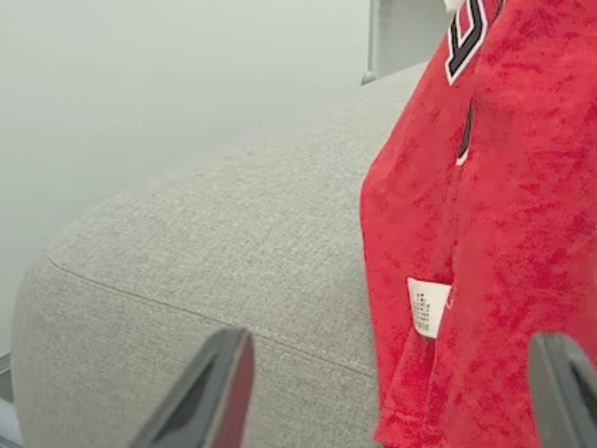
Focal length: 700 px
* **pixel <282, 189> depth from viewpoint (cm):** 51
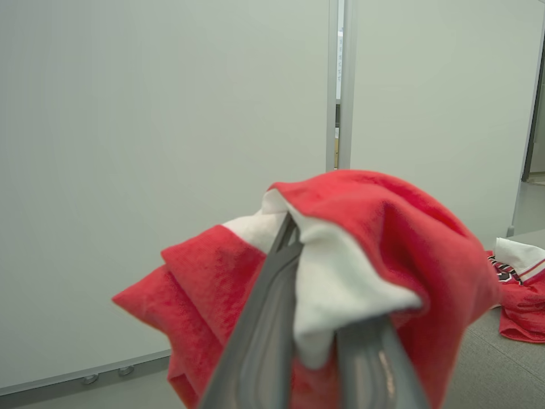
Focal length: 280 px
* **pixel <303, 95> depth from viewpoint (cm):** 75
